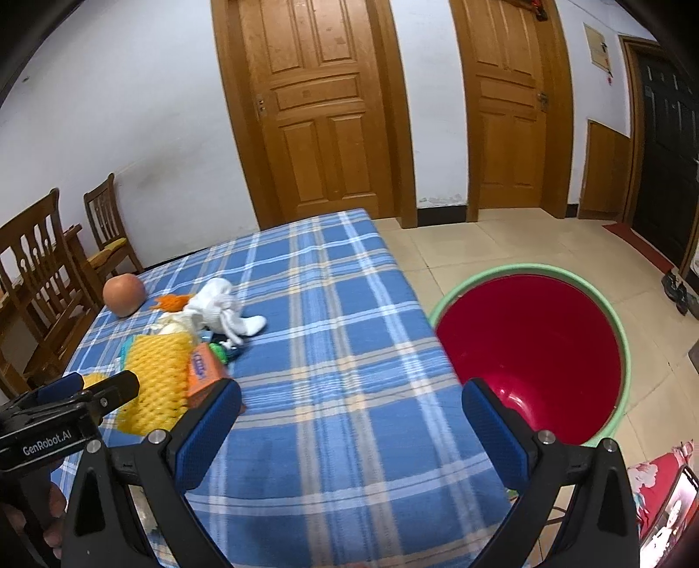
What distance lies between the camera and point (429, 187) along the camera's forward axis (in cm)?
148.2

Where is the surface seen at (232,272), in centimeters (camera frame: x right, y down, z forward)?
(-16.7, -4.5, 35.3)

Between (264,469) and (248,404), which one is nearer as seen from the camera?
(264,469)

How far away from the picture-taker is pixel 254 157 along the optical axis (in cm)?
132.3

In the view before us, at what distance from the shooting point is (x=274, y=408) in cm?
18.4

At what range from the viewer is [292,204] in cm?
172.5

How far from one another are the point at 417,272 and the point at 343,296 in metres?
1.07

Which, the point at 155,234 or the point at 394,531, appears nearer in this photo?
the point at 394,531

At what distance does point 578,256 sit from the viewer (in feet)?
3.90

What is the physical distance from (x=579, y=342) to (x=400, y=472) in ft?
0.99

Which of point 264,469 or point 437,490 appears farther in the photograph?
point 264,469

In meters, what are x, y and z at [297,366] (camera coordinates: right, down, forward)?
(-0.043, 0.051, 0.212)

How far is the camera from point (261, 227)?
158.7 centimetres

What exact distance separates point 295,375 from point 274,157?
5.597ft

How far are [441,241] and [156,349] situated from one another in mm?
1525

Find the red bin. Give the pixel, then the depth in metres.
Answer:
[531,349], 0.343 metres

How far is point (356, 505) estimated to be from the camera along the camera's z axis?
12.3 cm

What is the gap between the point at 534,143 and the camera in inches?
56.04
